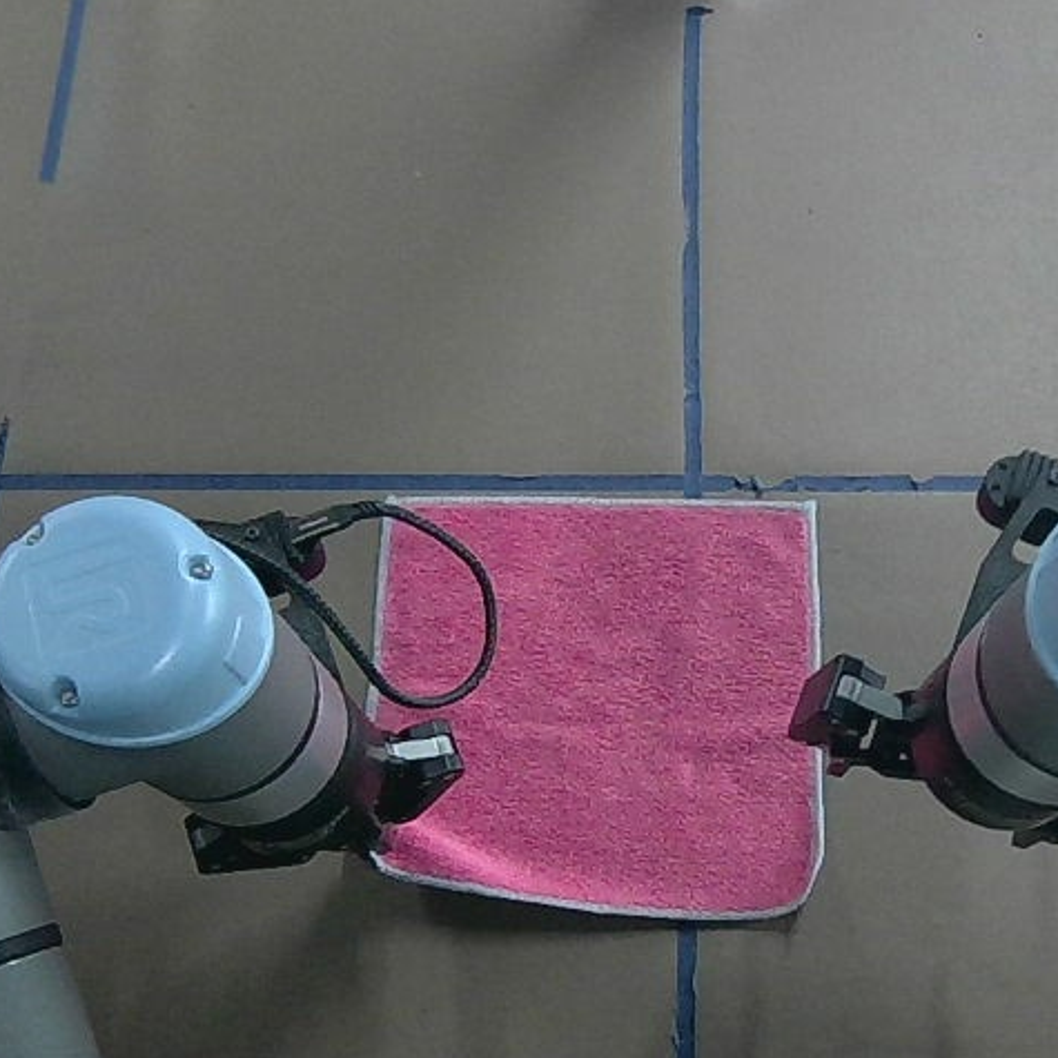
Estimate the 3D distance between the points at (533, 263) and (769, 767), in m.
0.349
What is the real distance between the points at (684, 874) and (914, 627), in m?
0.188
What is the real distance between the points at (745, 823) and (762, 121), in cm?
45.8
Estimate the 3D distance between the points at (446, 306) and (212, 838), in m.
0.388
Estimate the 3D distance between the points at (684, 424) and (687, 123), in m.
0.215
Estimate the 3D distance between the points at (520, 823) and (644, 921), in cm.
8.4
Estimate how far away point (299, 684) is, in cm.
55.1
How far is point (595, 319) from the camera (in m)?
0.934
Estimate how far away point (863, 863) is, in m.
0.820
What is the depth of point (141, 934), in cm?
80.0
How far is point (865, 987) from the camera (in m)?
0.795
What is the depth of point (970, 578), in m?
0.876
